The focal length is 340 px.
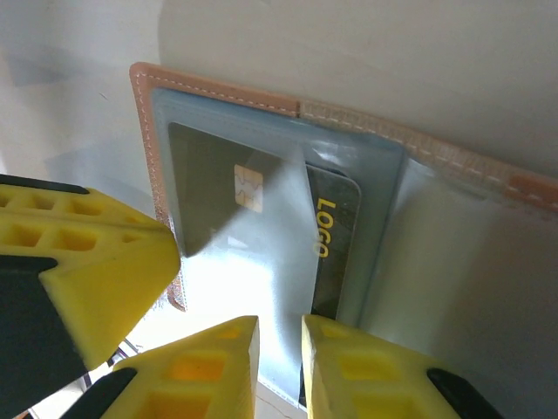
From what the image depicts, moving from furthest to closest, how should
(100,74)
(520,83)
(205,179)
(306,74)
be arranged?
(100,74)
(205,179)
(306,74)
(520,83)

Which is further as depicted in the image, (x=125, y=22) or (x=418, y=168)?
(x=125, y=22)

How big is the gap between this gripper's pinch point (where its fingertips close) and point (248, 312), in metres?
0.021

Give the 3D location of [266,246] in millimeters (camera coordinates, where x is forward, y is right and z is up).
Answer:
(92, -3, -10)

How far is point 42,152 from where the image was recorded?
197 mm

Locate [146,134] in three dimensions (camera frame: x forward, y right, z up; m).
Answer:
(0.115, -0.044, 0.025)

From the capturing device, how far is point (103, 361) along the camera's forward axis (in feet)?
0.312

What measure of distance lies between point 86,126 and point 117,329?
0.309 ft

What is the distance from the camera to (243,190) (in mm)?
87

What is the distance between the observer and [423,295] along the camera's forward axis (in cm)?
7.4

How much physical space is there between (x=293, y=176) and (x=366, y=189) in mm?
17

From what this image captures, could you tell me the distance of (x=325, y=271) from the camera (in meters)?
0.083

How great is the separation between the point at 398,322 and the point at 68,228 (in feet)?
0.300

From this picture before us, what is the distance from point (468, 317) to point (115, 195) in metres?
0.149

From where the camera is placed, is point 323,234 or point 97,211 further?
point 97,211

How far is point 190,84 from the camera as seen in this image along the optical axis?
0.091 meters

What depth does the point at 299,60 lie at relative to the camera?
2.84 inches

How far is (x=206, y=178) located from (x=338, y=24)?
51mm

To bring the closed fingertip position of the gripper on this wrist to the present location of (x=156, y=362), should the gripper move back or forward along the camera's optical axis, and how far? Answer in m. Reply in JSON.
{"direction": "back", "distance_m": 0.029}

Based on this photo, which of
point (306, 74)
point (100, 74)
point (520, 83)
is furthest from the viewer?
point (100, 74)

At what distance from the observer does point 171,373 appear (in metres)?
0.067

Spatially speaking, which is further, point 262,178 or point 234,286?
point 234,286

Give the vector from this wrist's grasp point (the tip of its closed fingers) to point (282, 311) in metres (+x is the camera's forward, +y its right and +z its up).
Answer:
(0.006, 0.000, 0.004)

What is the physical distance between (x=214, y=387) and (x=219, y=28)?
77 millimetres

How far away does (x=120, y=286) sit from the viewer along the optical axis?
0.095 m

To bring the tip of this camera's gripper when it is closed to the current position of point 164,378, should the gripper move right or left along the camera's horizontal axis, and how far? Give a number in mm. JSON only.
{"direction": "left", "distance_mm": 22}

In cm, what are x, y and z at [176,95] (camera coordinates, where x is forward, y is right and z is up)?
(9.1, -2.7, 3.0)
